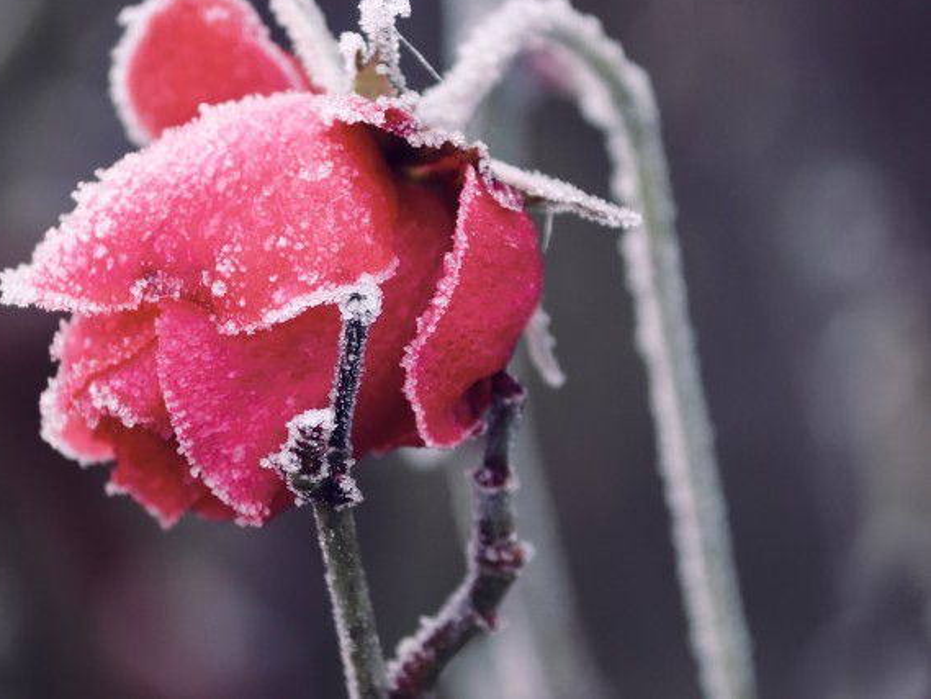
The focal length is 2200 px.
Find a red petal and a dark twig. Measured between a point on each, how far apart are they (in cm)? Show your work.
Red petal: pixel (223, 220), depth ≈ 20.8 cm
Dark twig: pixel (339, 496), depth ≈ 19.8 cm
Difference across the image ≈ 2.7 cm
Depth difference = 20.8 − 19.8 = 1.0 cm
Straight-line distance = √(difference across the image² + depth difference²) = √(2.7² + 1.0²) = 2.9 cm
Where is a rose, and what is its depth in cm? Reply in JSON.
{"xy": [267, 267], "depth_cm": 20.3}
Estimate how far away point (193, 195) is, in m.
0.210
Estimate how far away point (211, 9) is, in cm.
24.7
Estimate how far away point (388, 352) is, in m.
0.213
